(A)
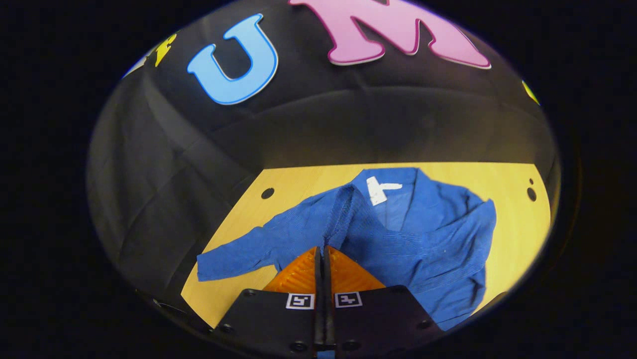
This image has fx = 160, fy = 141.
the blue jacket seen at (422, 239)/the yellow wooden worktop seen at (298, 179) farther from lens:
yellow wooden worktop
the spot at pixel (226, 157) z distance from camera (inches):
23
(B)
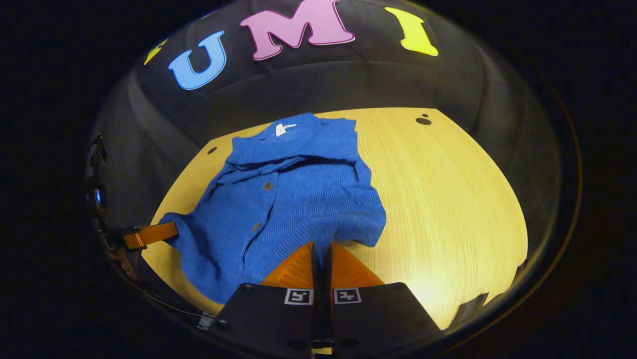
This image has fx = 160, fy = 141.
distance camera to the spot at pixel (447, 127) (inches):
15
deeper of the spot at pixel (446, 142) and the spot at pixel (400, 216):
spot at pixel (446, 142)
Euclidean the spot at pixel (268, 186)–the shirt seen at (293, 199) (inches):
3
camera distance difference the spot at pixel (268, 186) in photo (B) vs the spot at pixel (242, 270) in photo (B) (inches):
5
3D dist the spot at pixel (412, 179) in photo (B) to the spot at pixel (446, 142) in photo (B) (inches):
8
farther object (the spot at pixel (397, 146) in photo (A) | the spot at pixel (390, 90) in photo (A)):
spot at pixel (397, 146) in photo (A)
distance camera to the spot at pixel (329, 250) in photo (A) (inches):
5
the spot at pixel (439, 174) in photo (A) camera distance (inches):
13
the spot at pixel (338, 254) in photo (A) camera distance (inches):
5
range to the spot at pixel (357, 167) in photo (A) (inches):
18
